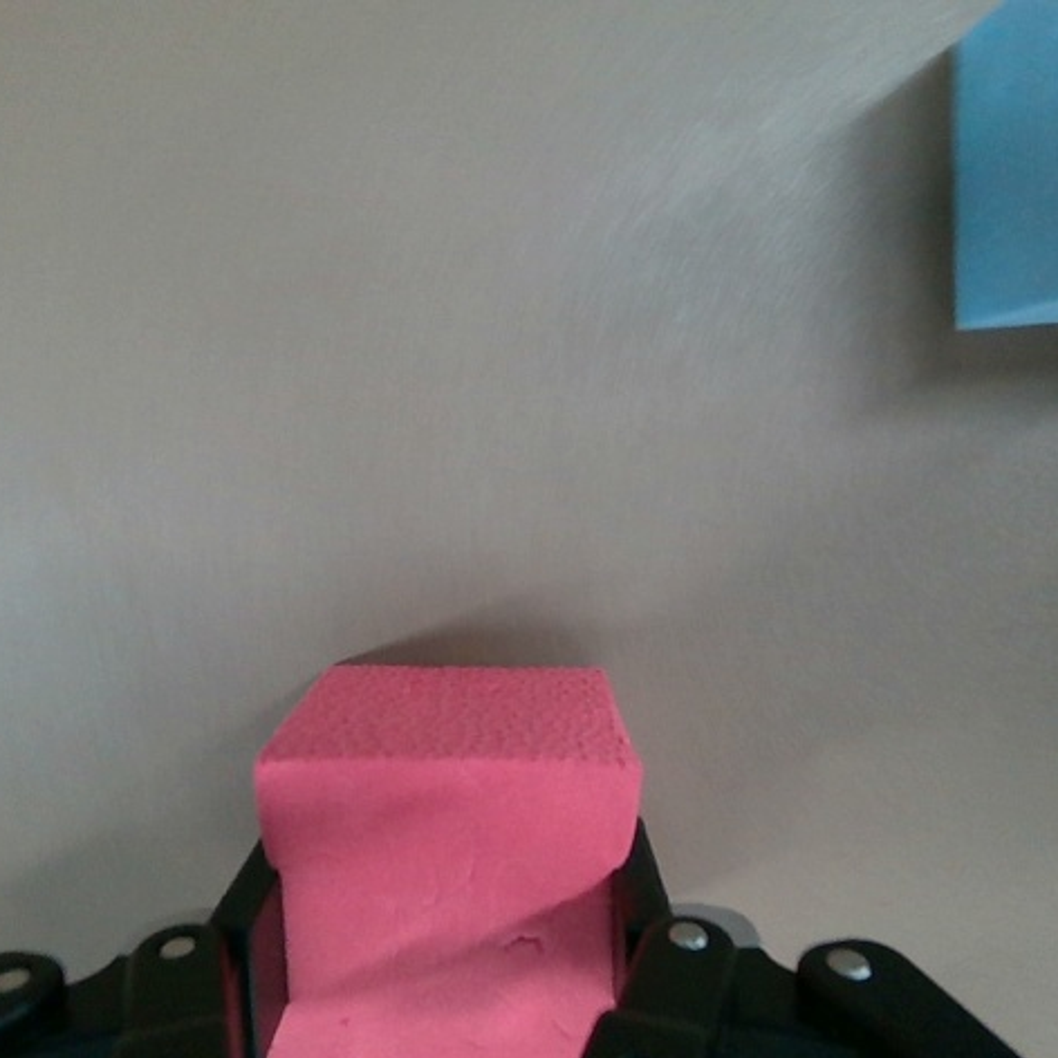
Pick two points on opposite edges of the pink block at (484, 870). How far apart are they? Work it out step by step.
Actual size: about 5.2 cm
Endpoints: (281, 870), (610, 870)
Size in pixels = 610 - 281 = 329 px
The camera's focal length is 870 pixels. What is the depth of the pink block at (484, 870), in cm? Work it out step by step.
Depth = focal length * actual size / size in pixels = 870 * 5.2 / 329 = 13.8 cm
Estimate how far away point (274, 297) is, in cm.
18.2
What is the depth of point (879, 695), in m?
0.196
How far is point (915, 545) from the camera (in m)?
0.192
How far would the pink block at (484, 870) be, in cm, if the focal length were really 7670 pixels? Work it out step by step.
Depth = focal length * actual size / size in pixels = 7670 * 5.2 / 329 = 121.2 cm
